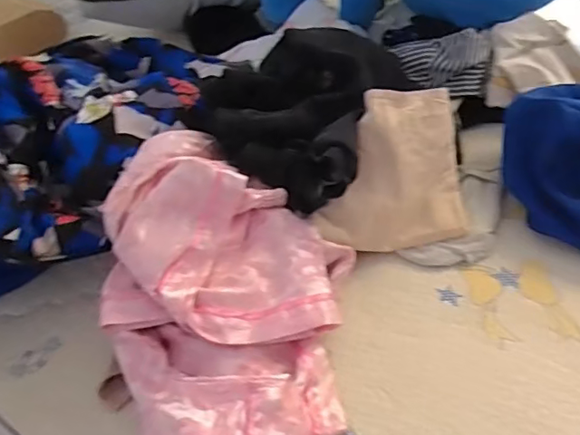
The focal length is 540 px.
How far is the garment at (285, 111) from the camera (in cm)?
70.4
